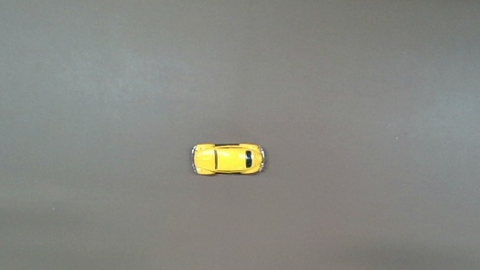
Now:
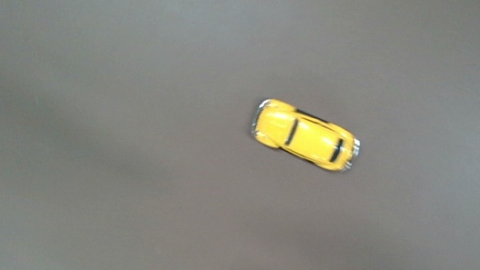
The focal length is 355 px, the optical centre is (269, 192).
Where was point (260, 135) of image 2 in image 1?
[198, 169]
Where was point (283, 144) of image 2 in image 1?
[214, 169]
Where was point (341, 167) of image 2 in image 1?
[259, 168]
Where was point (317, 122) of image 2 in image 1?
[229, 146]
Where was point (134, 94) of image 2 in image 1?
[113, 178]
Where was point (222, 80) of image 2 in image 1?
[163, 146]
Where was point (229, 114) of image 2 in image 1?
[176, 165]
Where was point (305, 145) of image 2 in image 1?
[229, 164]
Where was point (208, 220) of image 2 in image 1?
[191, 239]
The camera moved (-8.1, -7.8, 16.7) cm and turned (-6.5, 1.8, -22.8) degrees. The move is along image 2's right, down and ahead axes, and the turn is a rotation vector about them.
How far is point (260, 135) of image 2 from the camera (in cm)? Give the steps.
In image 1: (198, 169)
Lens distortion: small
With the camera's turn undone = (198, 169) rotated by (6.5, -1.8, 22.8) degrees = (208, 100)
Shift in x = 208 - 260 = -52 px
Pixels from centre = 208 - 269 = -61 px
Depth = (focal length × move right - pixels from centre × move ahead) / shift = (355 × (-8.1) - (-61) × 16.7) / (-52) = (-2875.5 - (-1018.7)) / (-52) = -1856.8 / (-52) = 35.7 cm
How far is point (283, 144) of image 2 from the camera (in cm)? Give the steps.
In image 1: (214, 169)
Lens distortion: small
With the camera's turn undone = (214, 169) rotated by (6.5, -1.8, 22.8) degrees = (223, 107)
Shift in x = 223 - 283 = -60 px
Pixels from centre = 223 - 269 = -46 px
Depth = (focal length × move right - pixels from centre × move ahead) / shift = (355 × (-8.1) - (-46) × 16.7) / (-60) = (-2875.5 - (-768.2)) / (-60) = -2107.3 / (-60) = 35.1 cm
